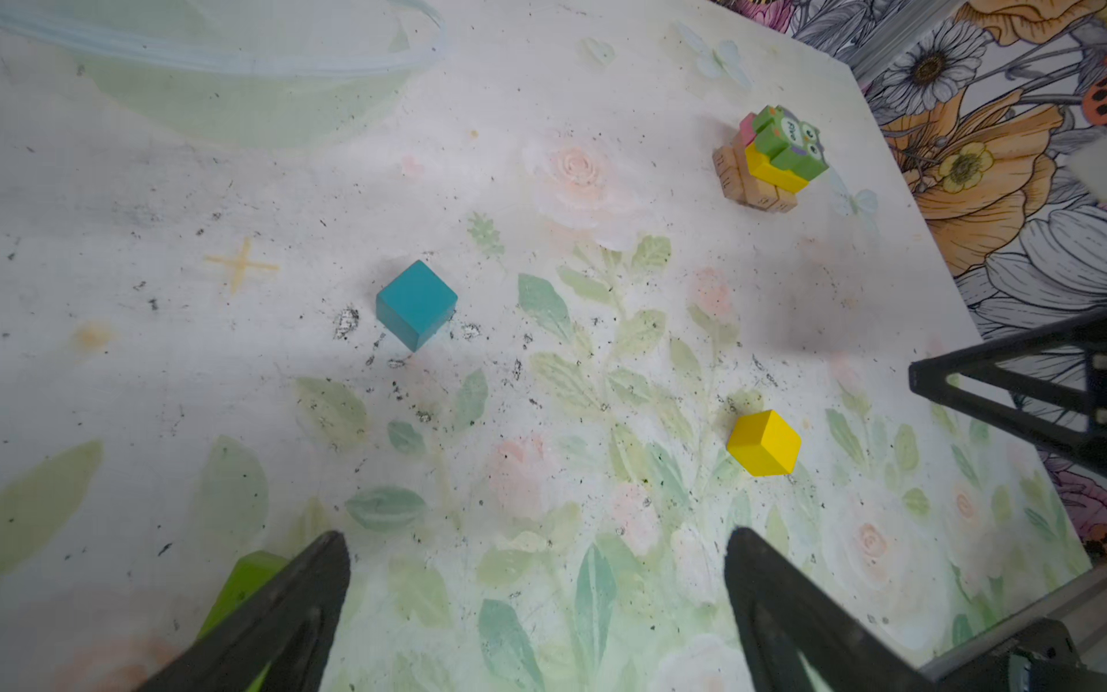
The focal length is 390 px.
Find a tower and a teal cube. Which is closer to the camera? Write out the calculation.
Tower: at (768, 159), depth ≈ 35.9 cm
Teal cube: at (414, 304), depth ≈ 20.4 cm
Depths: 20.4 < 35.9
Closer: teal cube
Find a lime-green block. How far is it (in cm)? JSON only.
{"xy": [241, 584], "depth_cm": 14.4}
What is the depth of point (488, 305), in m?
0.253
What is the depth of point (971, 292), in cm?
56.8
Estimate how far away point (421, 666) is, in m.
0.179
